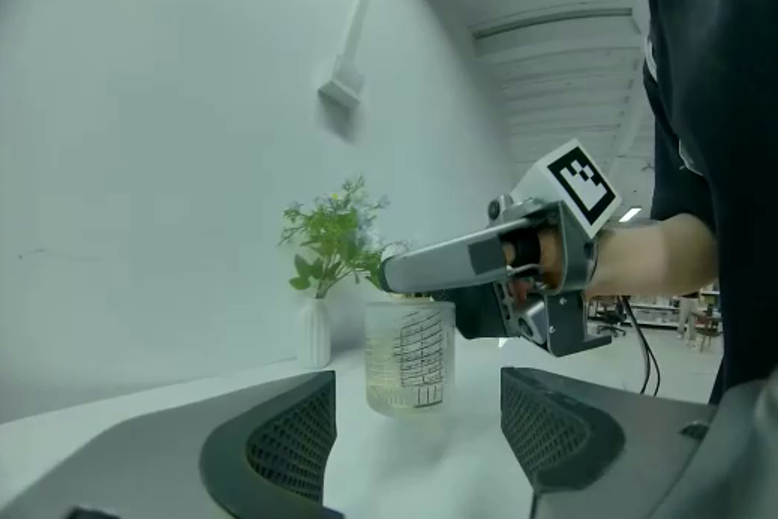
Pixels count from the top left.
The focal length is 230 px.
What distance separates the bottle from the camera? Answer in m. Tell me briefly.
Seen from the camera, the bottle lies at a depth of 0.139m.

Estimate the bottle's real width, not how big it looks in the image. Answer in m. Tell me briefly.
The bottle has a width of 0.060m.

